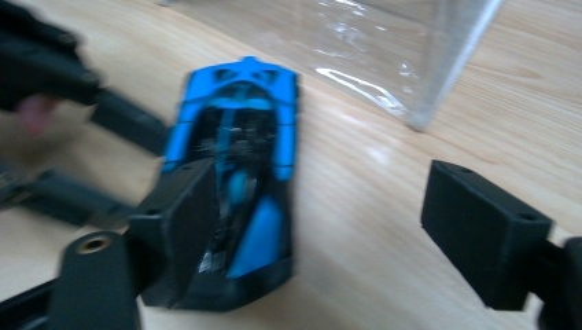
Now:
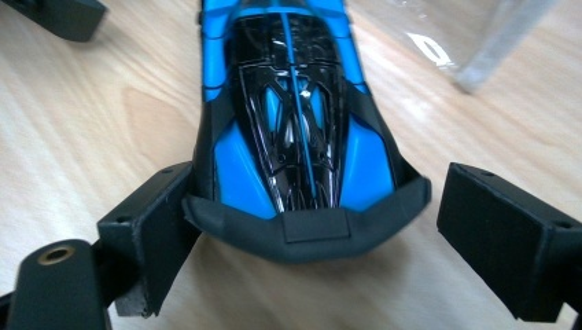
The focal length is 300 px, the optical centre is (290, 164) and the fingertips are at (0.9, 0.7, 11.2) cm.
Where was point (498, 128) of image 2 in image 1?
[450, 157]
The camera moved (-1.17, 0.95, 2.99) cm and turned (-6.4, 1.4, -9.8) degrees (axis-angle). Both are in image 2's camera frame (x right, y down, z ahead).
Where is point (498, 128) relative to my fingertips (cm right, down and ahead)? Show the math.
In image 1: (450, 157)
Lens distortion: small
With the camera's turn undone = (450, 157) rotated by (6.4, -1.4, 9.8) degrees = (443, 150)
Disparity in x = 443 - 498 = -55 px
Pixels from centre = 443 - 290 = 153 px
Depth = (focal length × move right - pixels from centre × move ahead) / disparity = (300 × (-1.17) - 153 × 2.99) / (-55) = (-351 - 457.47) / (-55) = -808.47 / (-55) = 14.7 cm
Right of the camera = (x - centre x) × depth / focal length = (498 - 290) × 14.7 / 300 = 10.2 cm
Down from the camera = (y - centre y) × depth / focal length = (128 - 164) × 14.7 / 300 = -1.8 cm
From the fingertips = (right, down, depth) - fingertips = (10.2, -1.8, 14.7) - (0.9, 0.7, 11.2) = (9.3, -2.5, 3.5) cm
Between the fingers? no
